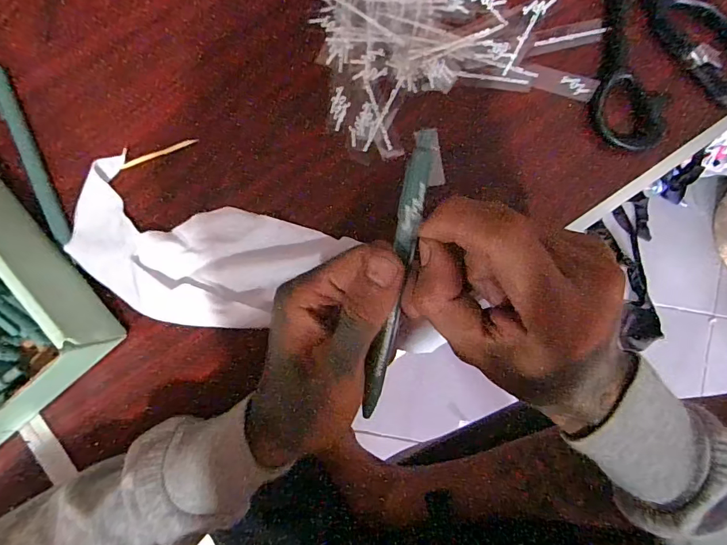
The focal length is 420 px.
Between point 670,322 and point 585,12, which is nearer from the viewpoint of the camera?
point 585,12

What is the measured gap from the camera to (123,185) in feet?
0.988

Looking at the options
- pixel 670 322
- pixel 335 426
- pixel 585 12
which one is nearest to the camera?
pixel 335 426

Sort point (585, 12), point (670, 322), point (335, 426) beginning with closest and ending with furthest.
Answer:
point (335, 426)
point (585, 12)
point (670, 322)

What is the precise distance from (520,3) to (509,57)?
3.8 centimetres

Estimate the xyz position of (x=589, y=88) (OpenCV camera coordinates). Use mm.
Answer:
(152, -124, 272)

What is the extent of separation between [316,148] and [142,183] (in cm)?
12.0

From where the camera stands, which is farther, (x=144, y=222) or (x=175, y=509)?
(x=144, y=222)

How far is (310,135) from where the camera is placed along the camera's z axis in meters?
0.293

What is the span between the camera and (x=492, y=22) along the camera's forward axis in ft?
0.915

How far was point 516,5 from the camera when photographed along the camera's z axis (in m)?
0.278

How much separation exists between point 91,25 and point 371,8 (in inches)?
7.43

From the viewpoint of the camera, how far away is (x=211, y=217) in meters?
0.297

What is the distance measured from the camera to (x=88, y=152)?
301 millimetres

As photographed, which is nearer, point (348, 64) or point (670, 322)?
point (348, 64)

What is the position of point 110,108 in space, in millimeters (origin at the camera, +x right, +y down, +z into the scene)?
(-170, -111, 303)

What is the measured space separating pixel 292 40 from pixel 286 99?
0.040 metres

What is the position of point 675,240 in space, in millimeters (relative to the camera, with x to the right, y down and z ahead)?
(685, -71, 869)

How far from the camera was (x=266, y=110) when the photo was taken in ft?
0.978

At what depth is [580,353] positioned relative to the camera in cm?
19.2

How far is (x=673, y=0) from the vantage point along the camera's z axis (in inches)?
10.29

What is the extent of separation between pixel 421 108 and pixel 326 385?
0.191 meters

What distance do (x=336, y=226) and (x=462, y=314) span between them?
0.421 feet
